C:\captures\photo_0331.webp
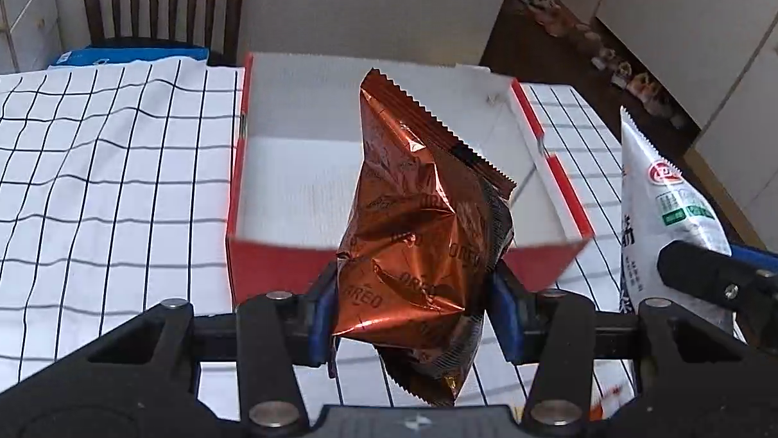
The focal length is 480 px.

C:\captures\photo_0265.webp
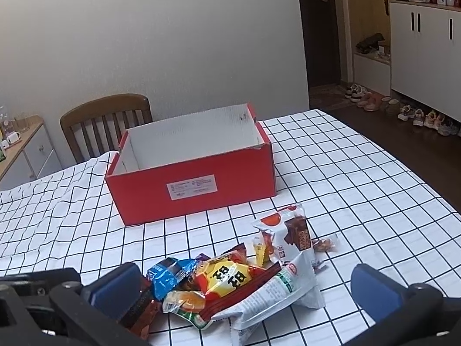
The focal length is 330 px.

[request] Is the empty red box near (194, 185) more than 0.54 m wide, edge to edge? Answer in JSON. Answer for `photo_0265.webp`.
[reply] {"estimate": false}
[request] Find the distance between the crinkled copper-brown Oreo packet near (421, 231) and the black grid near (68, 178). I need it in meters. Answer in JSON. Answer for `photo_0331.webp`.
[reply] {"estimate_m": 0.413}
